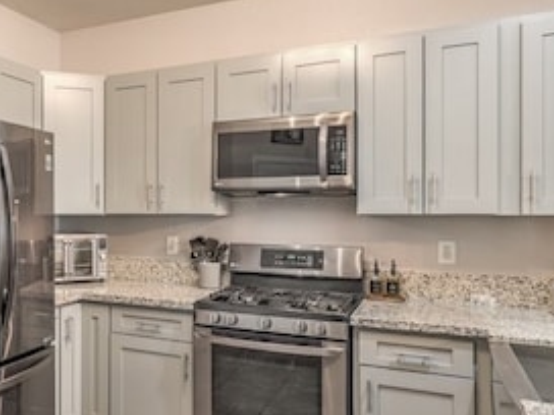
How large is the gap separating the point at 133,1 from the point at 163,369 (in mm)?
2233

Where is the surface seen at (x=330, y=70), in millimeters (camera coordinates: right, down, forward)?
(234, -692, 2954)

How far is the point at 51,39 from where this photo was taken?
3.72 m

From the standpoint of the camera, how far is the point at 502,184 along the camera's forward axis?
2.79 meters

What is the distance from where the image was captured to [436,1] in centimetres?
316

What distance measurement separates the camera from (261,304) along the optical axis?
273 cm

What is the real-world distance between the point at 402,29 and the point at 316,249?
4.08 ft

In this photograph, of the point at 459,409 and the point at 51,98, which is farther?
the point at 51,98

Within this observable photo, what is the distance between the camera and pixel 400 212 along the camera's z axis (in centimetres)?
289

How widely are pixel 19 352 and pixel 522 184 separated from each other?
7.72 feet

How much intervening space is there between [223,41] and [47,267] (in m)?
1.84

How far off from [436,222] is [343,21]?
122 cm

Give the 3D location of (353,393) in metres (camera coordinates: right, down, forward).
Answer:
(0.31, 0.83, 2.55)

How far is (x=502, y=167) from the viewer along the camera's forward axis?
2.79m

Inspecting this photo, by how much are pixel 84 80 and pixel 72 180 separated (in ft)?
2.08

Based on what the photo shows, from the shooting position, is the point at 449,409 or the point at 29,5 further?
the point at 29,5

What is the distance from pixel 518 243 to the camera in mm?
3033

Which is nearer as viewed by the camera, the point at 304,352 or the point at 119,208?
the point at 304,352

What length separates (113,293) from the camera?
2.90 m

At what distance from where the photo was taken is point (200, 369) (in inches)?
106

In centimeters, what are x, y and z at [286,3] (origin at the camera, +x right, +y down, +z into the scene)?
(1, -120, 337)
